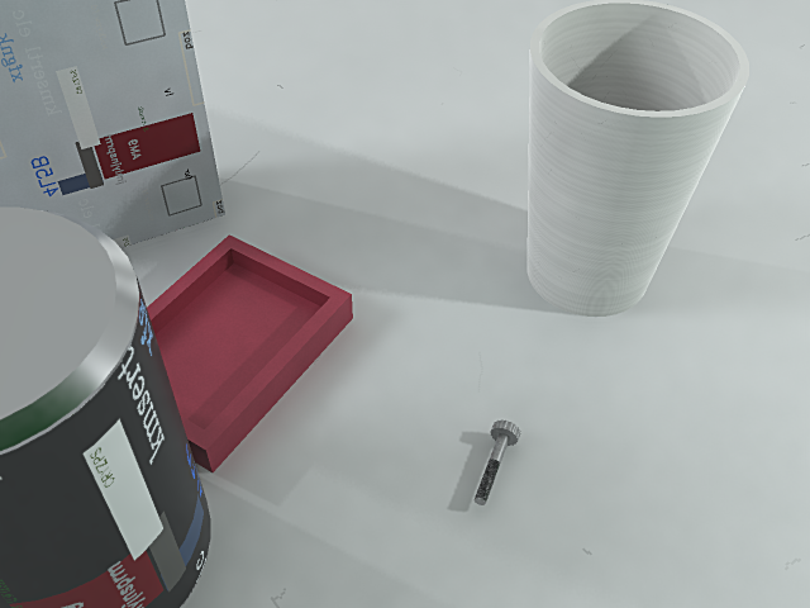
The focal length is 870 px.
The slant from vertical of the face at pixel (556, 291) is 6°.
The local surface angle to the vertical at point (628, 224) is 6°.
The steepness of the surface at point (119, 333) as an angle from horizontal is 45°.
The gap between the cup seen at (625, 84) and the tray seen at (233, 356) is 7.0 cm.
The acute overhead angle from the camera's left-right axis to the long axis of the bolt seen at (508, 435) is 69°.
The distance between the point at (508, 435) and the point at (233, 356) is 10.1 cm.
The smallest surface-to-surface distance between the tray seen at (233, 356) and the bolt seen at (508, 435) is 6.9 cm.
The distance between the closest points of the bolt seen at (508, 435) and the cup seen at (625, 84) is 6.2 cm.
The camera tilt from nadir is 42°.
